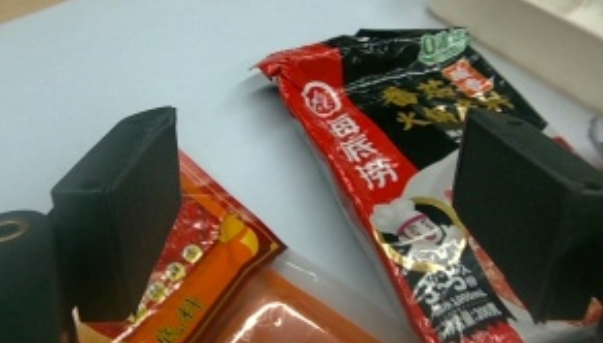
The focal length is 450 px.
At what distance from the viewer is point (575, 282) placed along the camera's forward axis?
0.260ft

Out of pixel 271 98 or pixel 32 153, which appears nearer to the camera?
pixel 32 153

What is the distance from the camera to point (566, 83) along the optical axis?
307 millimetres

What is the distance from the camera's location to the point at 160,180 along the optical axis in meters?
0.09

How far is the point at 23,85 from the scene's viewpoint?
0.921 ft

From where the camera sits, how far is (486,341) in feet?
0.55

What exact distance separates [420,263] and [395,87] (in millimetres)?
133

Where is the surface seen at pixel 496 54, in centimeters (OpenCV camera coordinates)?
(14.8, -8.8, 33.9)

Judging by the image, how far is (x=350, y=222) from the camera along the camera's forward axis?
0.22 m

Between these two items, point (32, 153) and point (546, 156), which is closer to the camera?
point (546, 156)

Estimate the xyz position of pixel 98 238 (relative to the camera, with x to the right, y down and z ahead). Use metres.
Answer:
(-0.033, 0.011, 0.073)

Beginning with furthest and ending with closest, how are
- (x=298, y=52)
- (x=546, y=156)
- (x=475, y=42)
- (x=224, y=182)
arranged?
(x=475, y=42), (x=298, y=52), (x=224, y=182), (x=546, y=156)

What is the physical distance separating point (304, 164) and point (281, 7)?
16.4 cm

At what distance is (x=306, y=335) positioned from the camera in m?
0.18

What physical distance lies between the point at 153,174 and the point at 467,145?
0.225 feet

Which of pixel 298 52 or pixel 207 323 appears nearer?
pixel 207 323

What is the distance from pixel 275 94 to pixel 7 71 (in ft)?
0.58

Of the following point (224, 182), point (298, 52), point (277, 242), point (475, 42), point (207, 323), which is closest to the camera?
point (207, 323)

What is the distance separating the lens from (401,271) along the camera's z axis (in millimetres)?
183

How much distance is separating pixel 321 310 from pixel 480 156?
0.397 feet

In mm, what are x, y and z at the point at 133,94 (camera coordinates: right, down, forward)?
(-108, -50, 284)

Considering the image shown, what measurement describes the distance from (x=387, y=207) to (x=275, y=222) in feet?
0.20

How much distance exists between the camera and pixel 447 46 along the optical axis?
297mm
